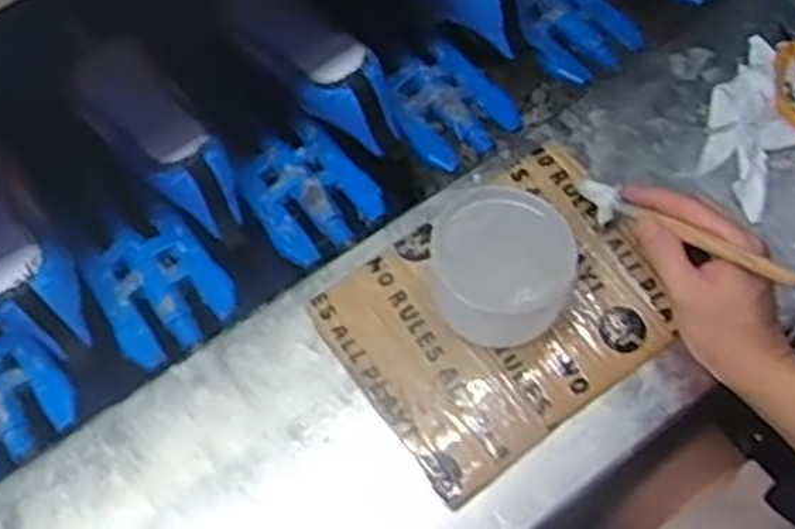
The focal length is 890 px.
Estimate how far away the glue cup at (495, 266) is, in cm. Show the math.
Endpoints: (501, 185), (501, 348)
Real size ≈ 11.1 cm
Size in the image = 348 - 185 = 163 px
Depth = focal length × real size / size in the image = 890 × 11.1 / 163 = 60.6 cm
